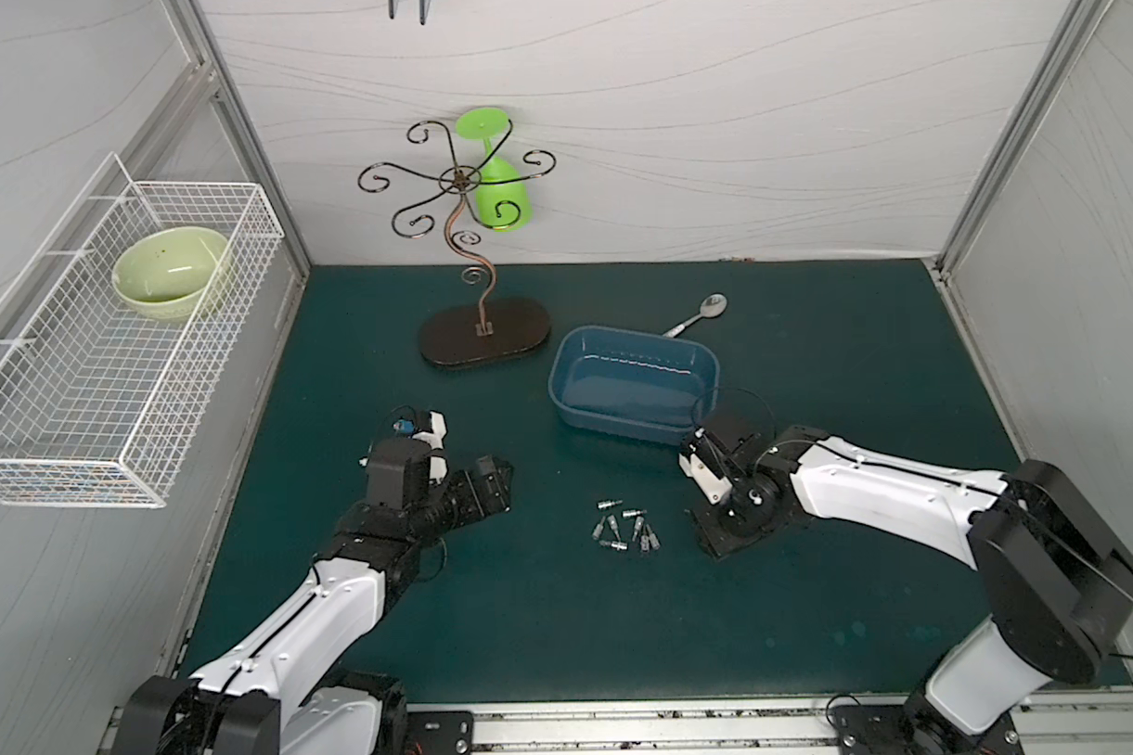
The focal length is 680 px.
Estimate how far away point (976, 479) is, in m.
0.521
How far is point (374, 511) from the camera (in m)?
0.679
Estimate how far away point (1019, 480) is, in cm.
49.9
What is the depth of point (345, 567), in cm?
60.3
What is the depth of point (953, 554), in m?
0.511
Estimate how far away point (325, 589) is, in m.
0.565
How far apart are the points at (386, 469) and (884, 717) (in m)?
0.618
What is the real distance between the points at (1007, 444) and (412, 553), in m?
0.872
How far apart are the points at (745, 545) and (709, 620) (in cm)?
11.7
